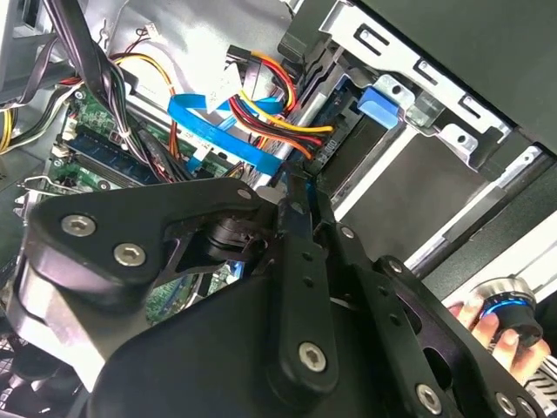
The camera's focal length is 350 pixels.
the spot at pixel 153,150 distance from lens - 24.5 centimetres
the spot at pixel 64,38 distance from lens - 16.7 centimetres
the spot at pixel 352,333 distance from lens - 8.3 centimetres
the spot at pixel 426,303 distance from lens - 10.4 centimetres
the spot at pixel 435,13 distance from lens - 10.7 centimetres
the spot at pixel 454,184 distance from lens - 17.2 centimetres
